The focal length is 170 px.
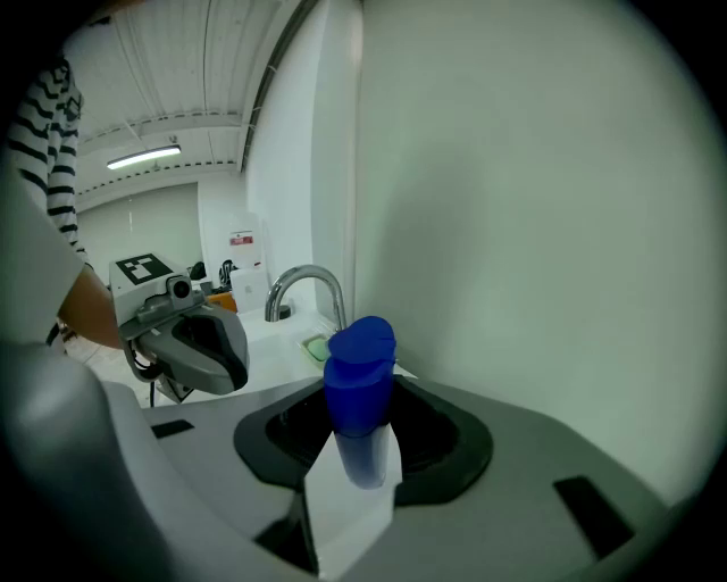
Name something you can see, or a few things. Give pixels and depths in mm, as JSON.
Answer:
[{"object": "blue cap", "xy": [361, 370], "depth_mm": 71}, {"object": "chrome faucet", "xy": [304, 272], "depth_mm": 272}]

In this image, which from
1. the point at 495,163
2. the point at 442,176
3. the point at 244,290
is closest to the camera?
the point at 495,163

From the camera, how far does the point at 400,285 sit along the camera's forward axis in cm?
49.6

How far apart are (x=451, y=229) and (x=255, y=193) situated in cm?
222.0

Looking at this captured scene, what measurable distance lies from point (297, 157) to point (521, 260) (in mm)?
763

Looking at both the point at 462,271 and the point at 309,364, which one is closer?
the point at 462,271

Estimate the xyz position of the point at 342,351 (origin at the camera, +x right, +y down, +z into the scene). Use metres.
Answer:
(-0.010, 0.029, 0.078)

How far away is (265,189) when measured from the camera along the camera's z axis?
1.110m

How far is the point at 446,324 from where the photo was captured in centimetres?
40.0

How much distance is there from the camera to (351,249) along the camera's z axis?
627mm

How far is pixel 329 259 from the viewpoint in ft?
1.946

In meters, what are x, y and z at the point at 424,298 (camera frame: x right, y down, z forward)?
(0.160, 0.021, 0.440)

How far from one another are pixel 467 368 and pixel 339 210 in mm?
616

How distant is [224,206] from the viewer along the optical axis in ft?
10.043

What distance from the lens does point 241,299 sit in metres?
1.227

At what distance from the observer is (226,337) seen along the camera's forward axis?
121 mm

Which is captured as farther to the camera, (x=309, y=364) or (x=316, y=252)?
(x=316, y=252)

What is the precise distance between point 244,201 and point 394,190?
14.595 ft
